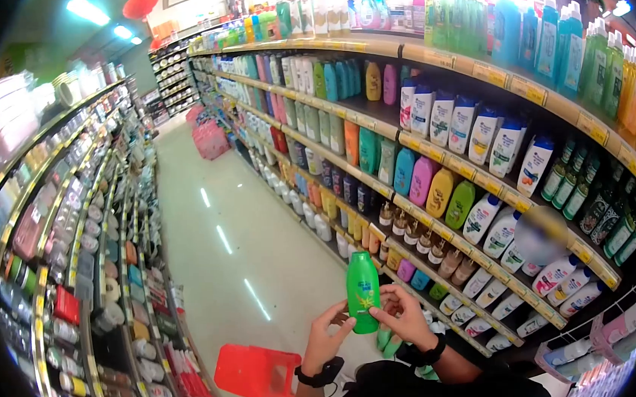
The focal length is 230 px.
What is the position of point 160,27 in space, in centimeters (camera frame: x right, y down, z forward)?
(-516.0, -539.8, 453.7)

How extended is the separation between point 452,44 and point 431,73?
157mm

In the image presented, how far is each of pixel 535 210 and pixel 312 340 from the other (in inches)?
24.65

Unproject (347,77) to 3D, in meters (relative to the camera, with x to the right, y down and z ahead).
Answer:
(0.121, -0.505, 0.866)

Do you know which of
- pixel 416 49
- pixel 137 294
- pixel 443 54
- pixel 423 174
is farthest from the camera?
pixel 137 294

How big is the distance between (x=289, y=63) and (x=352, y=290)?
1047mm

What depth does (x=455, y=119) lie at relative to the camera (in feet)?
1.70

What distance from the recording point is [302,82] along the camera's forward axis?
99.5 centimetres

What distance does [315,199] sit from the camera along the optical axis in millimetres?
1668

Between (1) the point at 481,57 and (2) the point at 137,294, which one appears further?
(2) the point at 137,294

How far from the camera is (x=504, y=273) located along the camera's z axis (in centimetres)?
55.3

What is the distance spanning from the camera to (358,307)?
38.8 centimetres

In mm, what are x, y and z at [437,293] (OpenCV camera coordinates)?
(637, 521, 1051)

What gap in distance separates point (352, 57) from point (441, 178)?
24.13 inches

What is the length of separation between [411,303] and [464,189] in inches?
16.92

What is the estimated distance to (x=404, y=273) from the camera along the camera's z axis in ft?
3.84

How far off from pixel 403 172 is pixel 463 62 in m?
0.47

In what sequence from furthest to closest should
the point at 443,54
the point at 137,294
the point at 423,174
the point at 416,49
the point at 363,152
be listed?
the point at 137,294, the point at 363,152, the point at 423,174, the point at 416,49, the point at 443,54

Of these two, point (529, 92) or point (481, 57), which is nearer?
point (529, 92)

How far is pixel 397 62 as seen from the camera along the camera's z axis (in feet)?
2.36

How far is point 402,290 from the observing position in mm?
386

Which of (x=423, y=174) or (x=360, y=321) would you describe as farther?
(x=423, y=174)

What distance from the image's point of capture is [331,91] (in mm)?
883
